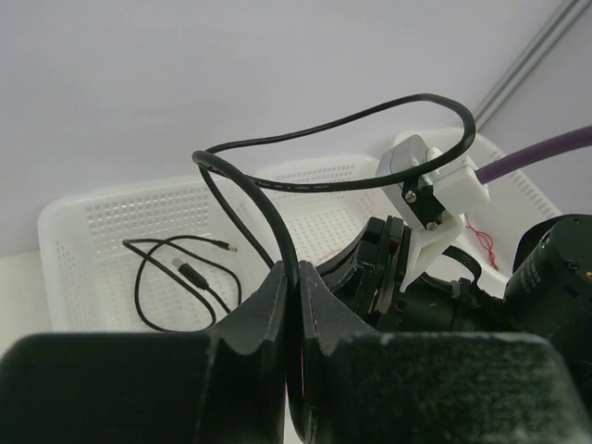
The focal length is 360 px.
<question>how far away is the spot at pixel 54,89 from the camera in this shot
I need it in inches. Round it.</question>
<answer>13 in</answer>
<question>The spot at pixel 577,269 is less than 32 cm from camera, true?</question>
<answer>Yes</answer>
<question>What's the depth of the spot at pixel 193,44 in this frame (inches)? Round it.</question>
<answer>14 in</answer>
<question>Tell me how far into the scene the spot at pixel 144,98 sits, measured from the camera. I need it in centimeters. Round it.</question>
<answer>39 cm</answer>
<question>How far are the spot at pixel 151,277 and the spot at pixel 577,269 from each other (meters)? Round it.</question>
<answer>0.49 m</answer>
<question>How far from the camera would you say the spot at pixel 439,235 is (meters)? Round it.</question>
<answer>0.19 m</answer>
